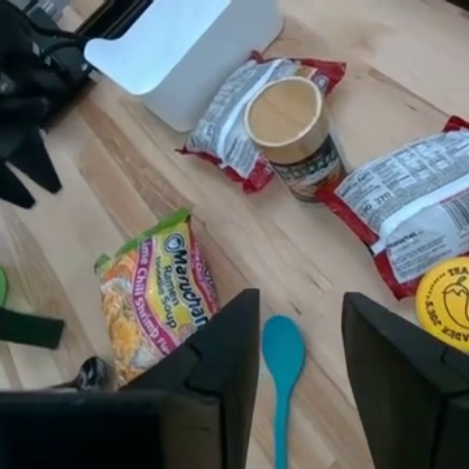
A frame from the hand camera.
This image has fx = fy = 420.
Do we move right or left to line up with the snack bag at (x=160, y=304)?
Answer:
Left.
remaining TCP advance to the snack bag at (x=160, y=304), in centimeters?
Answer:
22.1 centimeters.
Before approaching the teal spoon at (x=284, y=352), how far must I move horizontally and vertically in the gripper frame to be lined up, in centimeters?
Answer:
Right 0.6 centimeters / down 15.3 centimeters.
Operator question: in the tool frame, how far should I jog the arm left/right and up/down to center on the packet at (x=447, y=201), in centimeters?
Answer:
Right 11.6 centimeters / down 2.4 centimeters.
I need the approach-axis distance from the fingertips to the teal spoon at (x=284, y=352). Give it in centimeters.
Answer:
19.4 centimeters.
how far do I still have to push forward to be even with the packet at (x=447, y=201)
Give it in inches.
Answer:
7.4 inches.
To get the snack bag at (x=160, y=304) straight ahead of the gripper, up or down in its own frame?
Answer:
Down.
